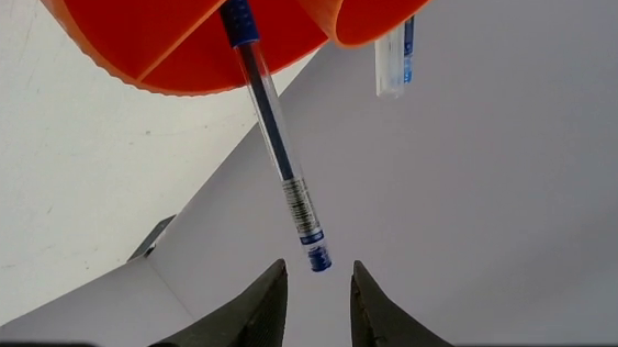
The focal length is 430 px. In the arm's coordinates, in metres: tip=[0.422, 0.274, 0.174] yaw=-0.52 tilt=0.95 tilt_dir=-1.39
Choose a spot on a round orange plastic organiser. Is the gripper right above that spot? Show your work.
Round orange plastic organiser: at (138, 4)
Spot straight below the gripper: (315, 260)
Gap right in the image ≈ 0.013 m, ignoring height (the point only appears left of the landing spot because of the viewpoint)
Gap up in the image ≈ 0.056 m
Image right, in the arm's axes = (cos(yaw), sin(yaw)) = (cos(-0.52), sin(-0.52)) = (0.868, -0.497)
Image up, in the arm's axes = (-sin(yaw), cos(yaw)) = (0.497, 0.868)
Move = gap right × image right + gap up × image up = 0.013 × (0.868, -0.497) + 0.056 × (0.497, 0.868) = (0.039, 0.042) m
Target = tip + move = (0.422, 0.274) + (0.039, 0.042) = (0.461, 0.316) m
Distance to move = √(0.039² + 0.042²) = 0.057 m
Lined up (within 0.02 m)? 0.057 ≥ 0.02, so no
